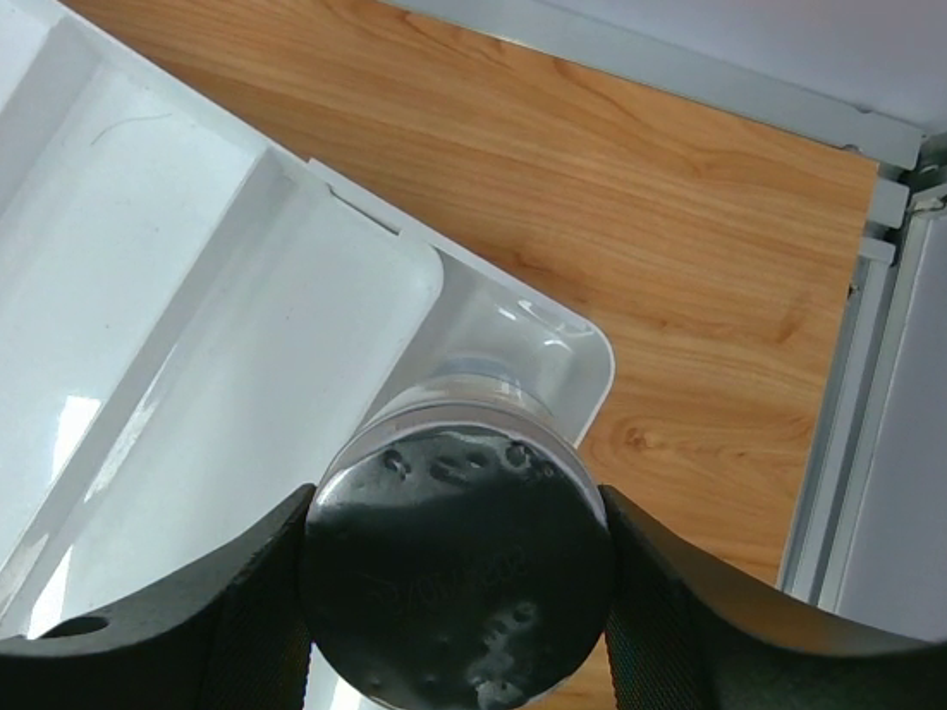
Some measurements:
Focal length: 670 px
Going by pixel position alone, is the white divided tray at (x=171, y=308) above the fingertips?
Yes.
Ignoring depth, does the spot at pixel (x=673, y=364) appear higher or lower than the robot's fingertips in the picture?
Higher.
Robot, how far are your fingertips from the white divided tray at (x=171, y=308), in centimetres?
15.4 centimetres.
